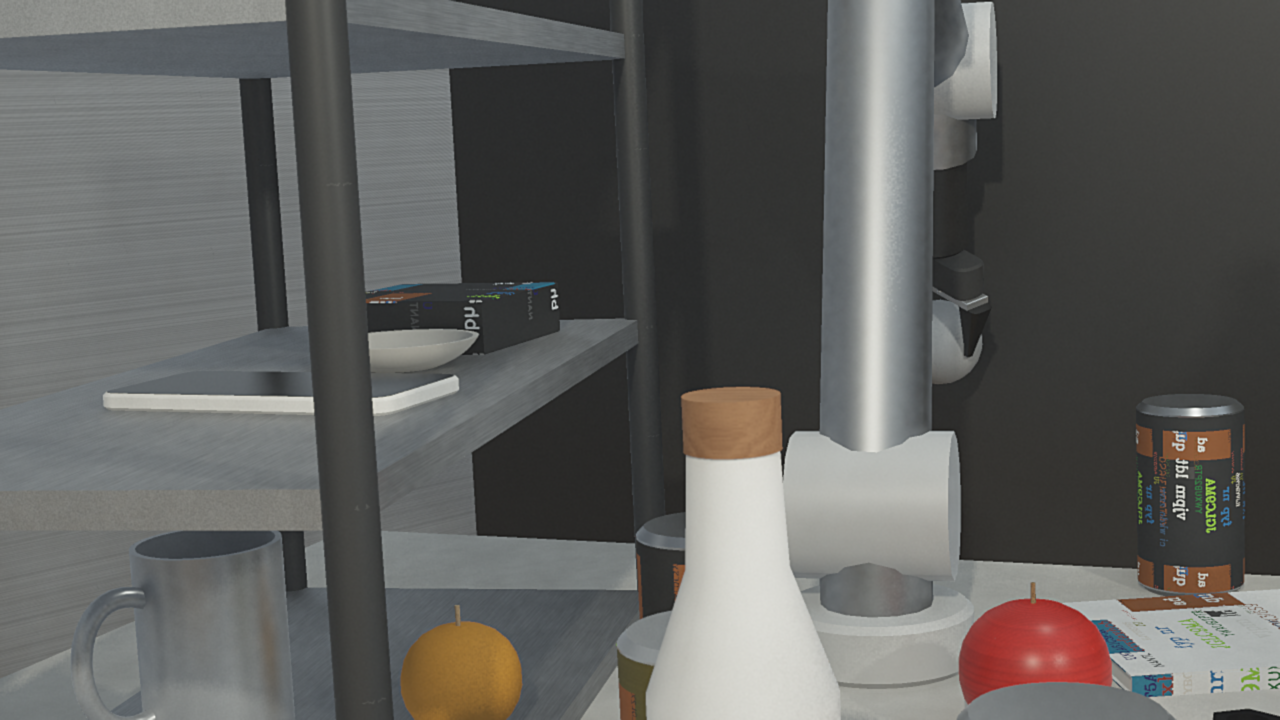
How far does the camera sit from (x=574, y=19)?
1.562 meters

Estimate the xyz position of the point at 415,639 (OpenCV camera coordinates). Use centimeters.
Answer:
(-13.4, 16.7, 106.4)

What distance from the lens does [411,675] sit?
87.1cm

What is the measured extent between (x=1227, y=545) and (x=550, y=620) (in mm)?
427

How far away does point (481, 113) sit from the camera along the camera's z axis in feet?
5.277

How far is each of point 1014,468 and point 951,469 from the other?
50.0 cm

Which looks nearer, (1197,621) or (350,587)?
(350,587)

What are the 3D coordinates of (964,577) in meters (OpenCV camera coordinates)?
(0.219, 0.147, 1.203)

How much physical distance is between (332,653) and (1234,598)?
25.72 inches

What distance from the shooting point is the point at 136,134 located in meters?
3.087

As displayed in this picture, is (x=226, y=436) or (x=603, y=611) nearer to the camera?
(x=226, y=436)

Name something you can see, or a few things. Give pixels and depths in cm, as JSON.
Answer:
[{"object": "phone", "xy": [269, 392], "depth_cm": 81.3}, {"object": "bowl", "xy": [416, 354], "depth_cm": 90.4}]

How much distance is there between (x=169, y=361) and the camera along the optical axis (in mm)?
1016

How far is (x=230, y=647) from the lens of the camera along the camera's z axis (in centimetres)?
84.4

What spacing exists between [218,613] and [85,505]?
0.207 metres

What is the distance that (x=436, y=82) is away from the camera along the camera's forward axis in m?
3.541

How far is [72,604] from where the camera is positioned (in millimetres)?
3056

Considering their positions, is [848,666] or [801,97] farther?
[801,97]
